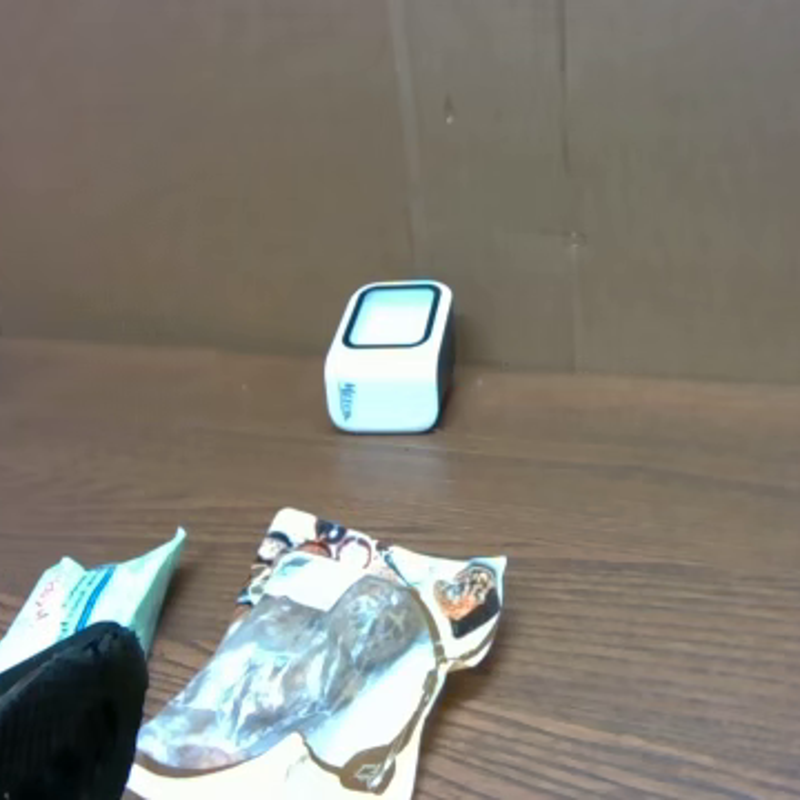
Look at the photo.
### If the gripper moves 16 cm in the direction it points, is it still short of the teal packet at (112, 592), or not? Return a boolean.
true

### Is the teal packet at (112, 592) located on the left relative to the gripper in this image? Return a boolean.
true

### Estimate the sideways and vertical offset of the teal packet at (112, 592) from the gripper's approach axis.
left by 19.7 cm, then down by 17.2 cm

